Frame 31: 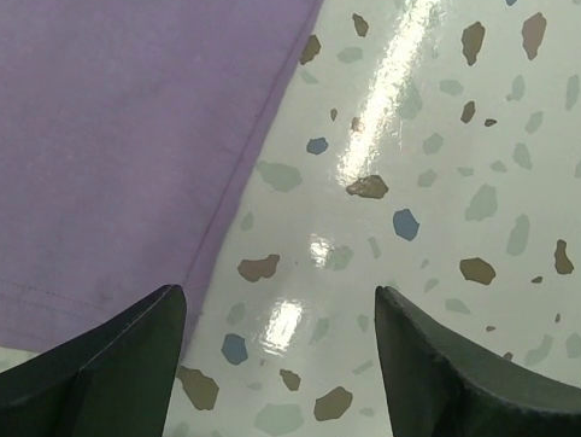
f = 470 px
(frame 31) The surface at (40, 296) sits 21 cm from the camera.
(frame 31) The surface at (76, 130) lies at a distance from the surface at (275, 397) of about 15 cm.
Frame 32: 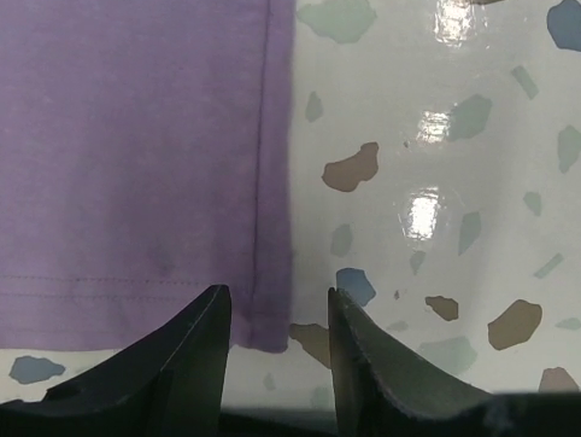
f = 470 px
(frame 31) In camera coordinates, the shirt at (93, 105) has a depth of 20 cm.
